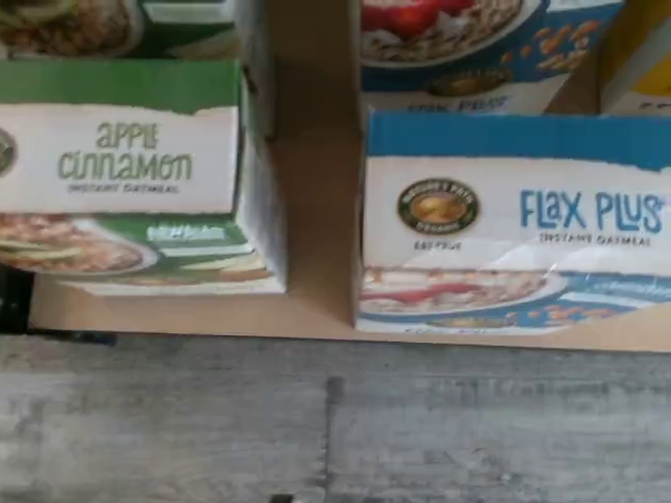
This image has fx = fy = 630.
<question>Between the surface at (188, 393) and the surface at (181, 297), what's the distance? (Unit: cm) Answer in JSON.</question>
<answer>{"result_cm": 11}</answer>
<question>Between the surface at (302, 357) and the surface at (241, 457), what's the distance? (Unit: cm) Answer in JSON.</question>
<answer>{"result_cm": 9}</answer>
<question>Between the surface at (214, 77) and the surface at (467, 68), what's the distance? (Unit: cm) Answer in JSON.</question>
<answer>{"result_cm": 16}</answer>
